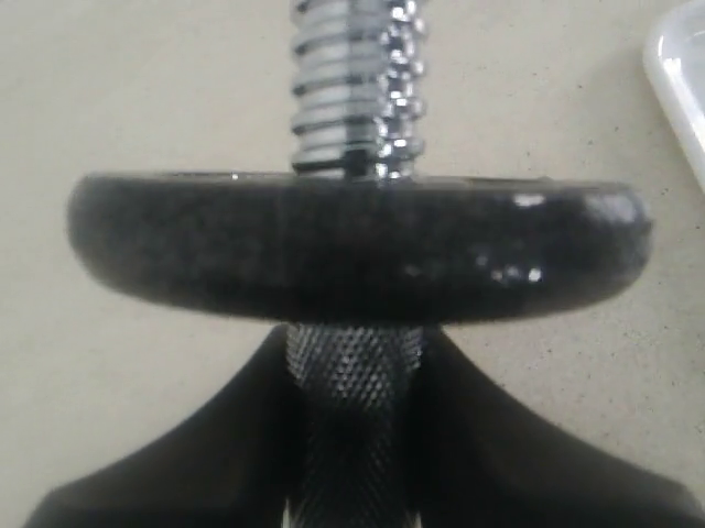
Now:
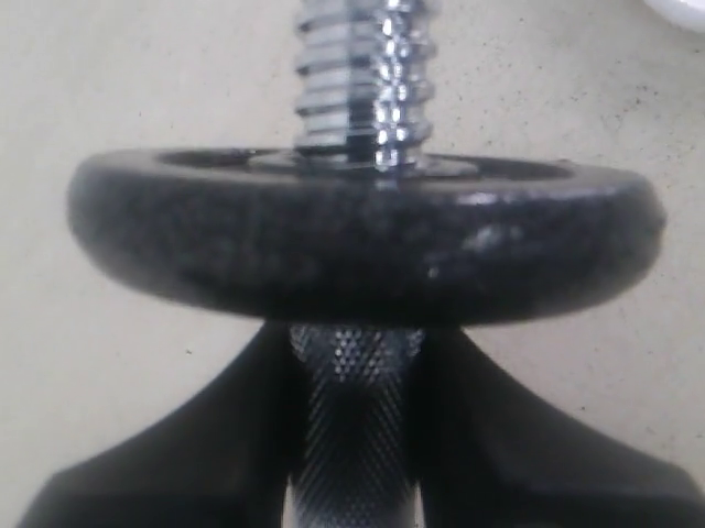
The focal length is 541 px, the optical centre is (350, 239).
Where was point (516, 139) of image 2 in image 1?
[635, 439]
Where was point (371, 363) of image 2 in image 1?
moved
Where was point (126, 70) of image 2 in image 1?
[249, 163]
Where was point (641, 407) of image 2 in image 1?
out of view
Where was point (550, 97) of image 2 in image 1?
[681, 412]
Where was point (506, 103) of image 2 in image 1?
[635, 397]
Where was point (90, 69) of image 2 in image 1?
[212, 144]
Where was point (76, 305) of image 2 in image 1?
[111, 390]
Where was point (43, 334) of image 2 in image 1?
[62, 406]
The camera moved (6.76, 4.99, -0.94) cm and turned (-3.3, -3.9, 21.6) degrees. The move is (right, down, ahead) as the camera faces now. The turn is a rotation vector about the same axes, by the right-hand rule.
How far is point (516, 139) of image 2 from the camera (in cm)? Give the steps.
In image 1: (635, 439)
Lens distortion: small
With the camera's turn undone = (635, 439) rotated by (3.3, 3.9, -21.6) degrees = (729, 284)
Shift in x = 729 - 516 = 213 px
Pixels from centre = 729 - 350 = 379 px
Depth = (focal length × move right - pixels from centre × move ahead) / shift = (541 × 6.76 - 379 × (-0.94)) / 213 = (3657.16 - (-356.26)) / 213 = 4013.42 / 213 = 18.8 cm
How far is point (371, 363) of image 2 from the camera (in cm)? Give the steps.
In image 1: it moved, so can't triangulate
Depth by eye ≈ 8.9 cm
